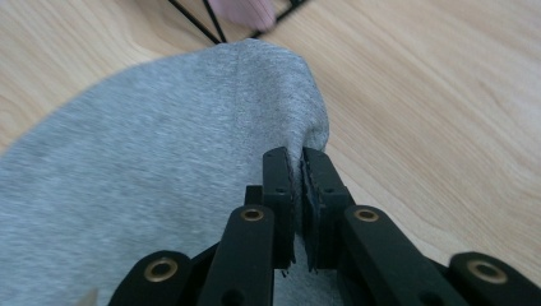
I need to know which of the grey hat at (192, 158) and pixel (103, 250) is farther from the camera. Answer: grey hat at (192, 158)
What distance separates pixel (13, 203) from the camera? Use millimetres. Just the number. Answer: 142
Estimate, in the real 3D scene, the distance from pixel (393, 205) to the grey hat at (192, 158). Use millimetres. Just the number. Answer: 115
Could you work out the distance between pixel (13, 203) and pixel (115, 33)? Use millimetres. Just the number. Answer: 124
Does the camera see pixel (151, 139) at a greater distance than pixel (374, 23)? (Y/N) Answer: N
